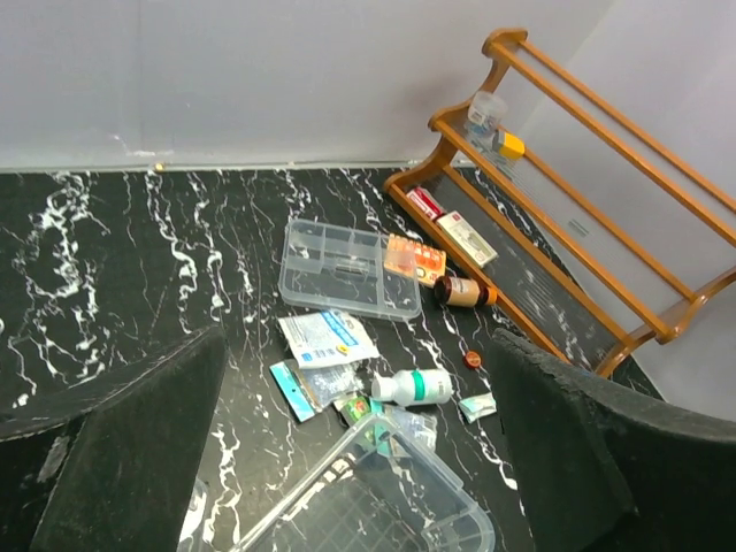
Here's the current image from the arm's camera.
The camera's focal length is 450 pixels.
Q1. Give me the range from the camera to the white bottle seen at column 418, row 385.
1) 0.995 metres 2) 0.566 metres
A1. 2

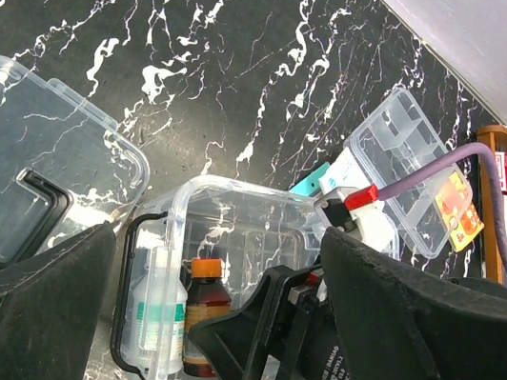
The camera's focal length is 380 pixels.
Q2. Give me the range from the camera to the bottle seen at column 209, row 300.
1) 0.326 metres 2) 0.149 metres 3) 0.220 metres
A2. 1

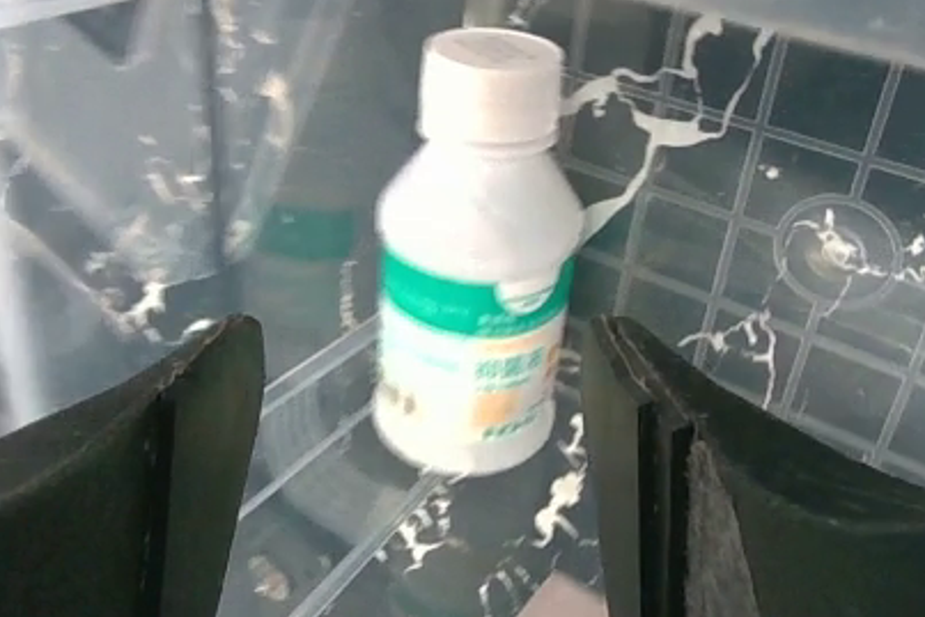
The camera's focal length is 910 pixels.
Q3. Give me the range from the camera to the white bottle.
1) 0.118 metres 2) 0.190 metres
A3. 2

